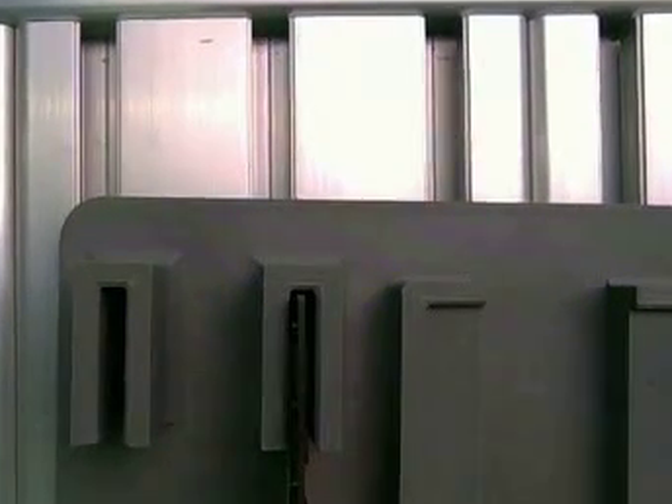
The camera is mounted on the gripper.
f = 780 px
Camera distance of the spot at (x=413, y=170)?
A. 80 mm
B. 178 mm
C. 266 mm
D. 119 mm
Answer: B
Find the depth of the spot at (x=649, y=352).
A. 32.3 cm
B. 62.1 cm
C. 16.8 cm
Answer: C
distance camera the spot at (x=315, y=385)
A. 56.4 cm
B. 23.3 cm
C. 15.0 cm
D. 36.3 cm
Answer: C
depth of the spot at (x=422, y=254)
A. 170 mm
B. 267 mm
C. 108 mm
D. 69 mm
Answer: A
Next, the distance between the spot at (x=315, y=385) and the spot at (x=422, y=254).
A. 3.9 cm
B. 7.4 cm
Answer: A
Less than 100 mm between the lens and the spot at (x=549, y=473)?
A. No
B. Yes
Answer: A
